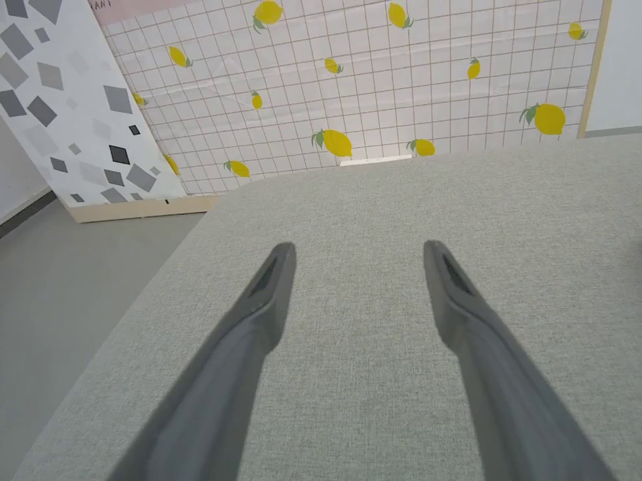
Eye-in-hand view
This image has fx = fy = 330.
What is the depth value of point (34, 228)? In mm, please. 1497 millimeters.
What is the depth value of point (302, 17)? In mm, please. 776 millimeters.
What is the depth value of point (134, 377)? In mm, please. 270 millimeters.
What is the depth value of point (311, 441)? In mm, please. 196 millimeters.
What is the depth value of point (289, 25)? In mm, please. 791 millimeters.
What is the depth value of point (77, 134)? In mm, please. 1102 millimeters.
